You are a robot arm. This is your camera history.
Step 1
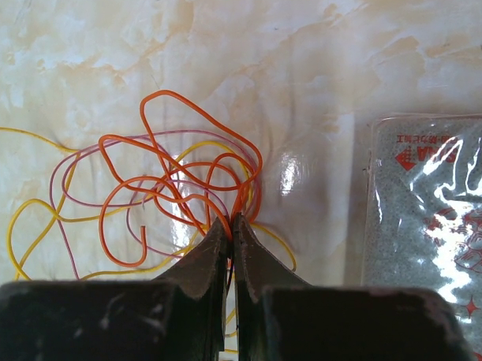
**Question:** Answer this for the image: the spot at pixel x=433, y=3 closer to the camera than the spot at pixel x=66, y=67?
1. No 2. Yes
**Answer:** 2.

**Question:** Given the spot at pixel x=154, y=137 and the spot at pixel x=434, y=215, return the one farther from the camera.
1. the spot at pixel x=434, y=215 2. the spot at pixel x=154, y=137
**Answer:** 2.

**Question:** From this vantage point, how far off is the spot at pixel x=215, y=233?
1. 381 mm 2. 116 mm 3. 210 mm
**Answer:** 2.

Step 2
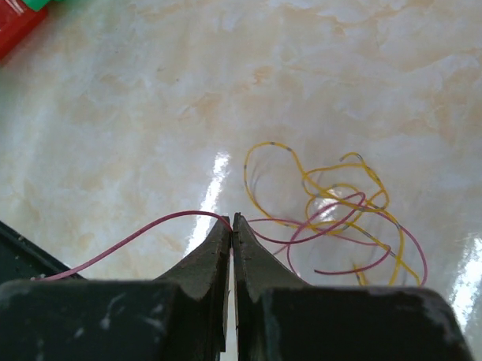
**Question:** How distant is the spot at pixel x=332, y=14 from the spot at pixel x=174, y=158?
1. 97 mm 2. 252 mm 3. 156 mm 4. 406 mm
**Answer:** 3.

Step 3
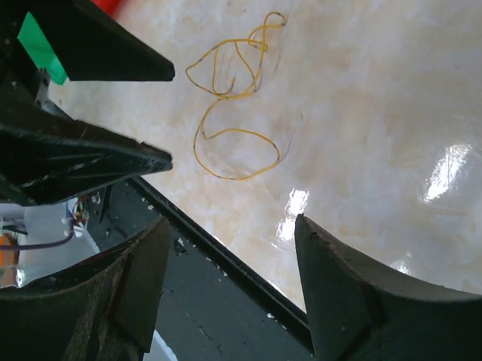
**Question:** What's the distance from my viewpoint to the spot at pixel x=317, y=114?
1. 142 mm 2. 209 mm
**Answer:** 2.

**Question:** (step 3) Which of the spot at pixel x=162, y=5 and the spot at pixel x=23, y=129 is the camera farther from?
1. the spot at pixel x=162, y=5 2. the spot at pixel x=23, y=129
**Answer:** 1.

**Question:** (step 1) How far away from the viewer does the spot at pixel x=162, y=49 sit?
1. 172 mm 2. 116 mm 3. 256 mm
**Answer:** 1.

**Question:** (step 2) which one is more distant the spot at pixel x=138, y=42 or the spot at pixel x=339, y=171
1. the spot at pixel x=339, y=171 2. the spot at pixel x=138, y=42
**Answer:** 2.

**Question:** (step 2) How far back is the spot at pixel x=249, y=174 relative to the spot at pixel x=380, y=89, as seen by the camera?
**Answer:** 30 mm

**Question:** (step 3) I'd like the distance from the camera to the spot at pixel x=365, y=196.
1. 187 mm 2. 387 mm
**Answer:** 1.

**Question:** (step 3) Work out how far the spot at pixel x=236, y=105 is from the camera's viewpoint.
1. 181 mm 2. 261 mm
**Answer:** 2.

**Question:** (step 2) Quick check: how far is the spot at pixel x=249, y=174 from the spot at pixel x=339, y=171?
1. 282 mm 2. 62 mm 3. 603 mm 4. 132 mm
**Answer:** 2.

